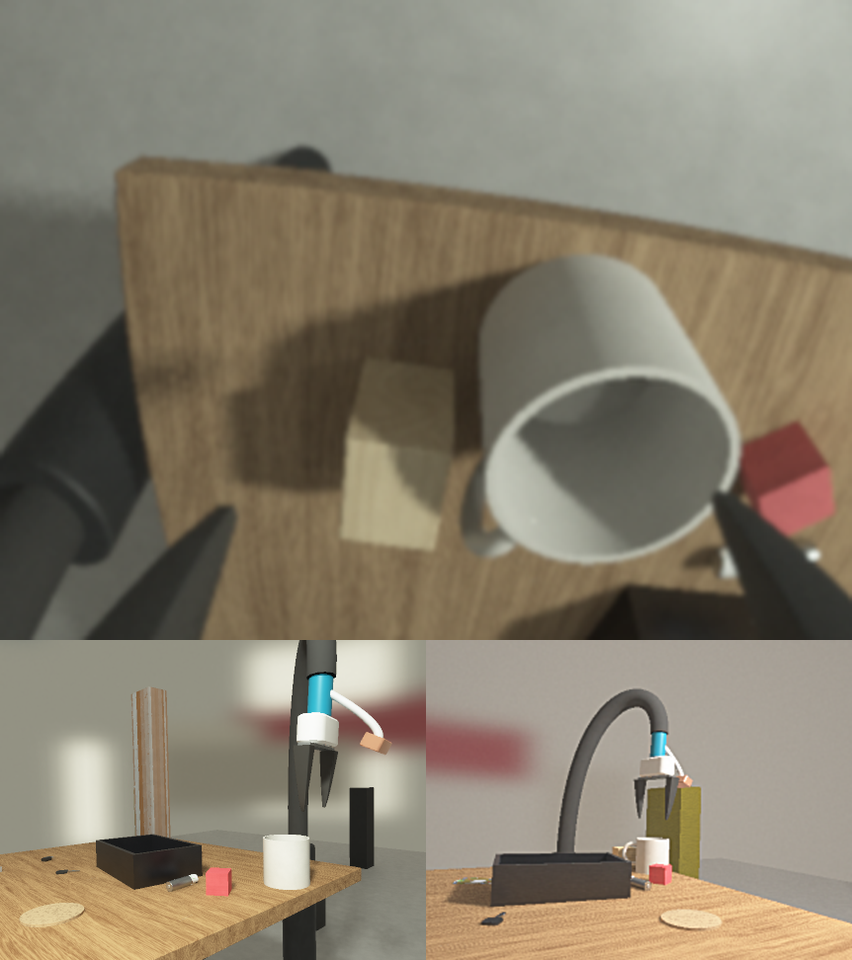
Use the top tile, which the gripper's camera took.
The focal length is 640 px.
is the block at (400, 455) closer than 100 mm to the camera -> no
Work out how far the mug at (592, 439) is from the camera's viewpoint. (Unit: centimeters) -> Somewhere near 27.4 cm.
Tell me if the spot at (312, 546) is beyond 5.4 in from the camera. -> yes
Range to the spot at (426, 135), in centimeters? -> Its depth is about 92.3 cm.
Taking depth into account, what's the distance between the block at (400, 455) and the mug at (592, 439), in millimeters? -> 94 mm or so.
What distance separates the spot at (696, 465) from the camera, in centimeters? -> Approximately 21.7 cm.
